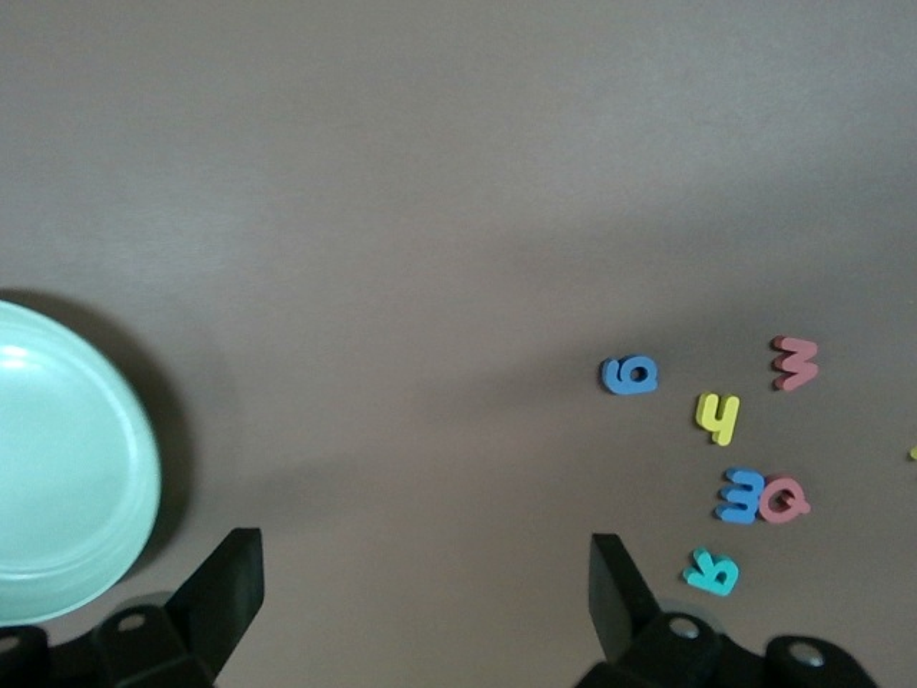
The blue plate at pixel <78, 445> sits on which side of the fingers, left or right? left
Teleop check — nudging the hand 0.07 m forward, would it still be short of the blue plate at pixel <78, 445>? yes
